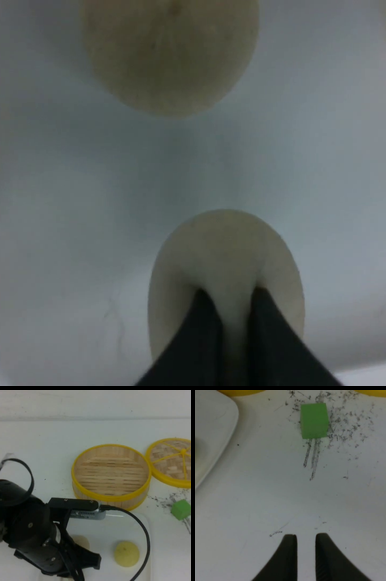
measured depth of the white plate at pixel column 347, row 188 = 18.5 centimeters
range to the spot at pixel column 281, row 166 = 18.1 centimeters
the spot at pixel column 376, row 71 z-depth = 17.8 centimeters
the off-white steamed bun at pixel column 228, row 246 observed depth = 11.7 centimeters
distance from camera to the spot at pixel column 217, row 125 = 17.5 centimeters
range delta the spot at pixel column 291, row 192 minus the spot at pixel column 210, row 345 = 9.5 centimeters
